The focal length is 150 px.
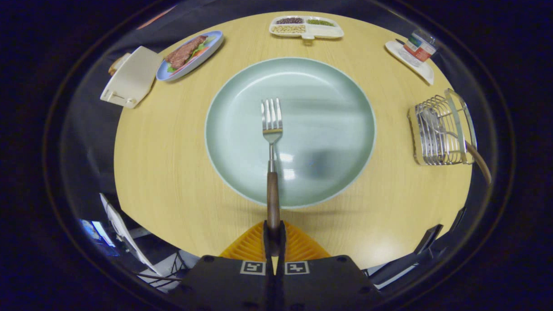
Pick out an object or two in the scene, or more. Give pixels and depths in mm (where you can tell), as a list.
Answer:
- fork (271,143): 164 mm
- light wood-grain table (167,174): 202 mm
- wire cutlery holder (441,129)
- pale green plate (330,129): 160 mm
- blue plate (213,50)

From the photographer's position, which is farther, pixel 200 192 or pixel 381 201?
pixel 200 192

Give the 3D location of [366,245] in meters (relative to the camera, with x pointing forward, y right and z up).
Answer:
(0.138, 0.130, -0.150)

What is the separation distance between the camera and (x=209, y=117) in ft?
0.543

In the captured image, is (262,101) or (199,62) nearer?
(262,101)

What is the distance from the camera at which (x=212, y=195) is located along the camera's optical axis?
0.184 metres

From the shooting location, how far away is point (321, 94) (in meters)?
0.164

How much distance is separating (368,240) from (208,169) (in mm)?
258

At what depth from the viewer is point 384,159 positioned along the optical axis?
14.9 centimetres

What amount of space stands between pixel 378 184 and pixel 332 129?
0.327ft

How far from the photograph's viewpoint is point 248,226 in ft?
0.564

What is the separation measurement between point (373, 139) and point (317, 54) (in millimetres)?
184

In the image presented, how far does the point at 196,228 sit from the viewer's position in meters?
0.185

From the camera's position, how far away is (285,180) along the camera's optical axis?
0.163 m

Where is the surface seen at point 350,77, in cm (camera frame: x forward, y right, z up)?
(13.9, 9.1, 11.2)

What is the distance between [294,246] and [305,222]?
7.6 cm

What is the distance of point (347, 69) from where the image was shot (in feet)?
0.547
